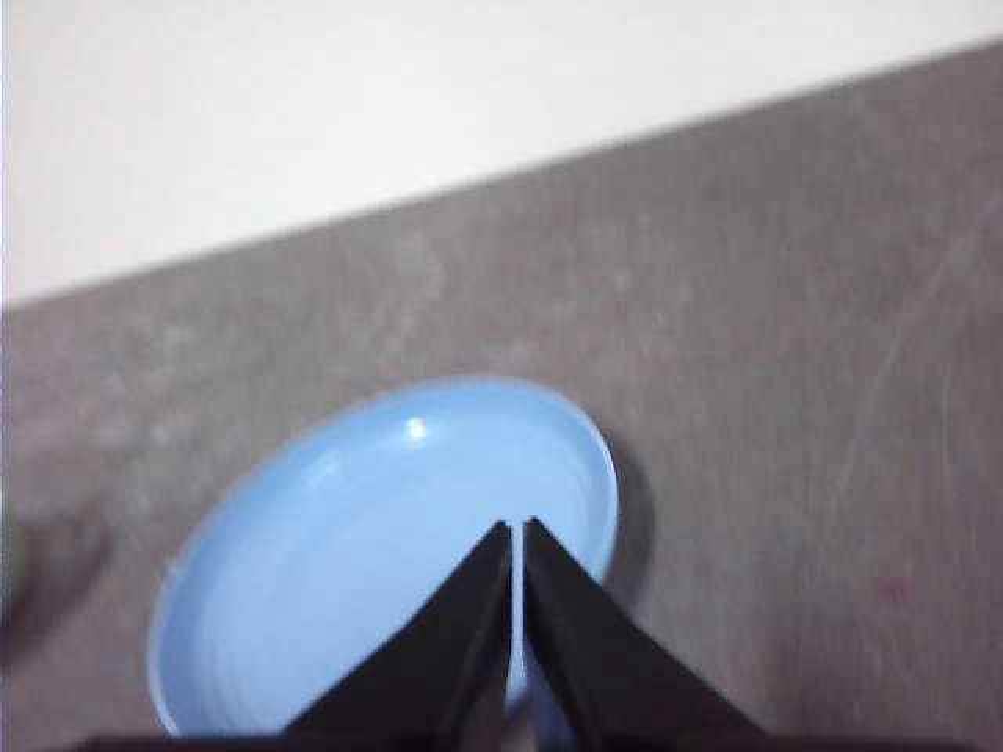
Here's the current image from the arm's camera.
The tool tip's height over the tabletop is 12.8 centimetres.
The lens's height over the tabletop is 21.7 centimetres.
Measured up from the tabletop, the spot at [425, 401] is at 2.0 centimetres.
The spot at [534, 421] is 1.5 centimetres above the tabletop.
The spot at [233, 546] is 1.5 centimetres above the tabletop.
